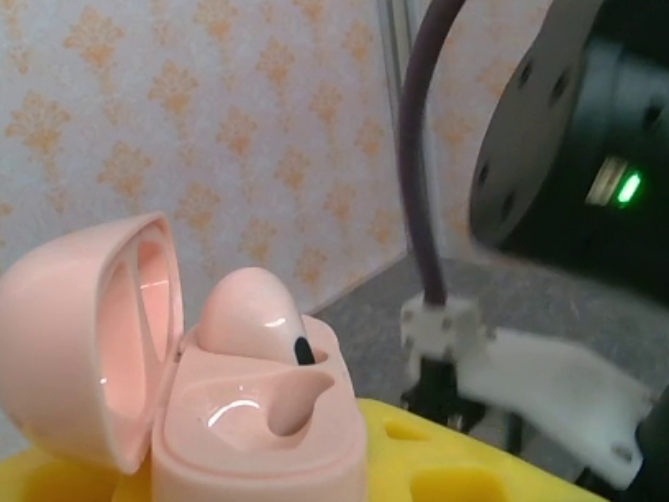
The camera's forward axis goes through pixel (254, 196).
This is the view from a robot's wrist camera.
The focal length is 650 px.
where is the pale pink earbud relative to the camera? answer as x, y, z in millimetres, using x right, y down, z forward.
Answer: -1, 15, 77
